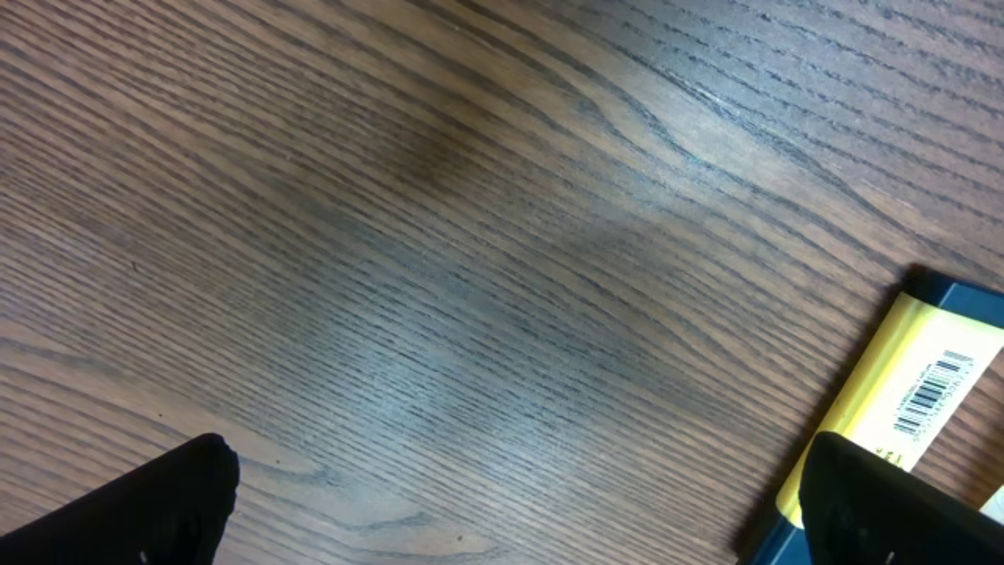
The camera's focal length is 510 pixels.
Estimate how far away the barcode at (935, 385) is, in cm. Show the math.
Physical size: about 2.5 cm
Edges: (901, 430), (959, 355)
Size in the image = sqrt((959 - 901)^2 + (430 - 355)^2) = 95 px
Depth = focal length * physical size / size in the image = 510 * 2.5 / 95 = 13.4 cm
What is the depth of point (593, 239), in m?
0.144
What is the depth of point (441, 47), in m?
0.130
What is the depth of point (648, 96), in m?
0.129
